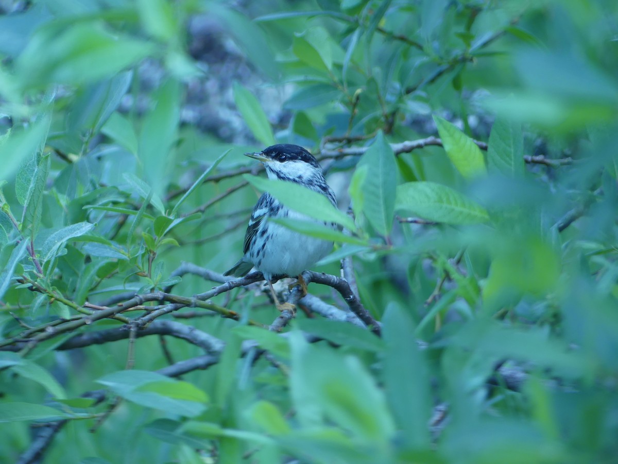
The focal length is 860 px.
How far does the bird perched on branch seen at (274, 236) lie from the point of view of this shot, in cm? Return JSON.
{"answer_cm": 37.2}

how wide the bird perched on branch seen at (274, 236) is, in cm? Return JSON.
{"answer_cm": 3.7}

